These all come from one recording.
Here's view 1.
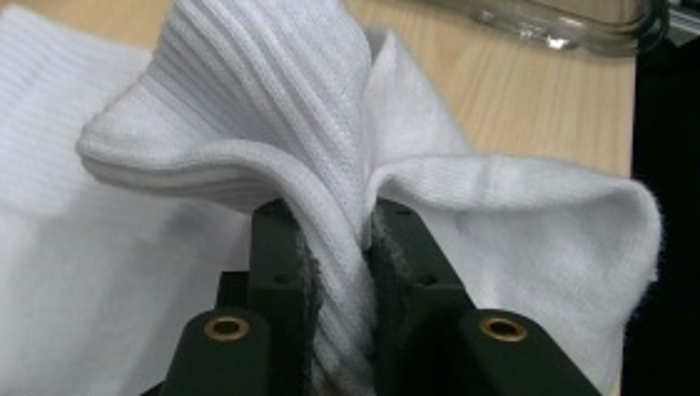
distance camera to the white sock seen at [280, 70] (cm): 9.7
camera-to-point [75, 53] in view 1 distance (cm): 17.3
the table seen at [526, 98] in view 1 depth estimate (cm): 20.3
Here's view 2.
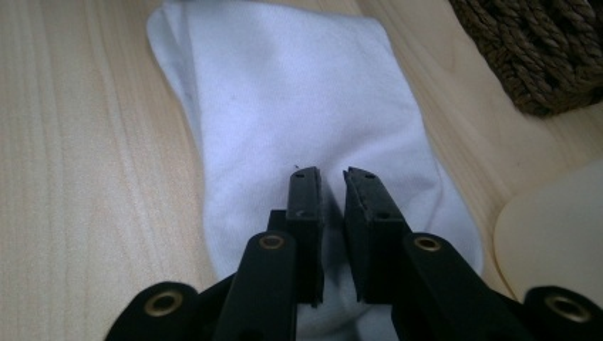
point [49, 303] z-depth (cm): 10.4
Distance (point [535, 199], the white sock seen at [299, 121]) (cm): 10.1
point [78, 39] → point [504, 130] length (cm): 20.1
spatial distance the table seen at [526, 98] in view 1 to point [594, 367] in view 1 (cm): 11.3
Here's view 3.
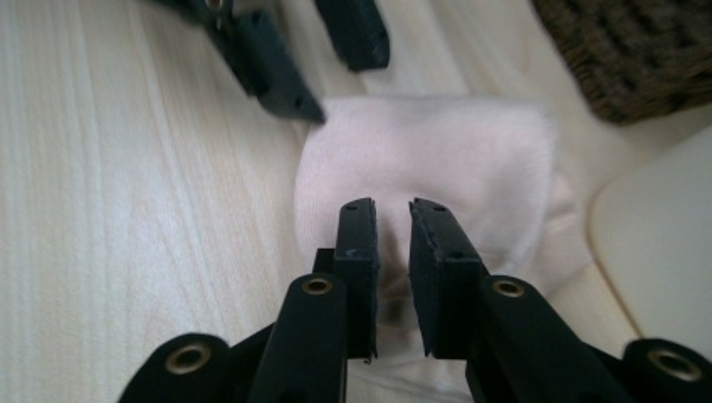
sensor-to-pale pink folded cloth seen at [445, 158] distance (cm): 10.1
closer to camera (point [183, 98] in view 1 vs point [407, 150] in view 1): point [183, 98] in view 1
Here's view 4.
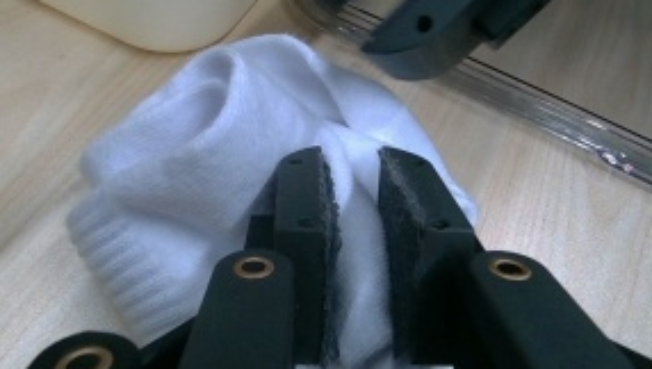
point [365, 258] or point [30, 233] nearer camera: point [365, 258]
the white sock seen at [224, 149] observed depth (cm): 7.8
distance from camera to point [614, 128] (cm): 17.5
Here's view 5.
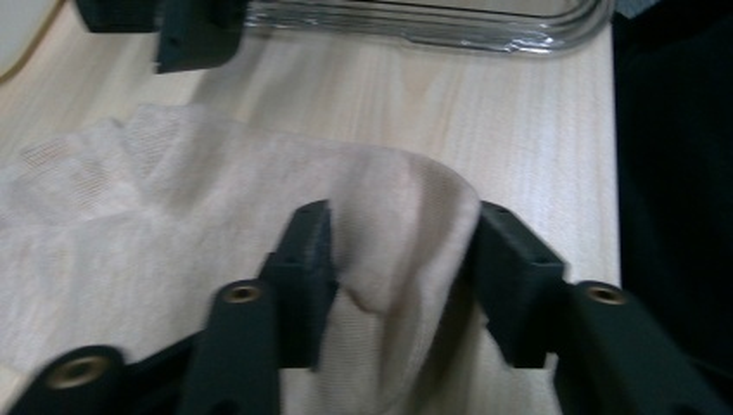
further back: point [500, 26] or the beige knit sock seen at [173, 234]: point [500, 26]
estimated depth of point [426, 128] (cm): 13.1
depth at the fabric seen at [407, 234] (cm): 9.9
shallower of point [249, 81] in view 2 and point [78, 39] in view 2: point [249, 81] in view 2
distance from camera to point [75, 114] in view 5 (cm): 13.7
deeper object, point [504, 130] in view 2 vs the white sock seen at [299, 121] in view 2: point [504, 130] in view 2
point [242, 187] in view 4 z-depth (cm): 8.2
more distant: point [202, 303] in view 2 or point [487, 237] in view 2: point [487, 237] in view 2
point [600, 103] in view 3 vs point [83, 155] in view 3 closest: point [83, 155] in view 3
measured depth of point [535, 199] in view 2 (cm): 12.2
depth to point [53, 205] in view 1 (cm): 14.6
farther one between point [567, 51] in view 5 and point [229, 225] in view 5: point [567, 51] in view 5
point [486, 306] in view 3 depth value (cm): 6.3
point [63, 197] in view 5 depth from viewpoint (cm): 12.4
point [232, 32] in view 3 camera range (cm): 10.7
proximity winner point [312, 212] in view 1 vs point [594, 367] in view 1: point [312, 212] in view 1
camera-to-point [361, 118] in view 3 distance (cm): 11.2
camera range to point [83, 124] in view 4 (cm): 13.8
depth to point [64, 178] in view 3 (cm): 12.8
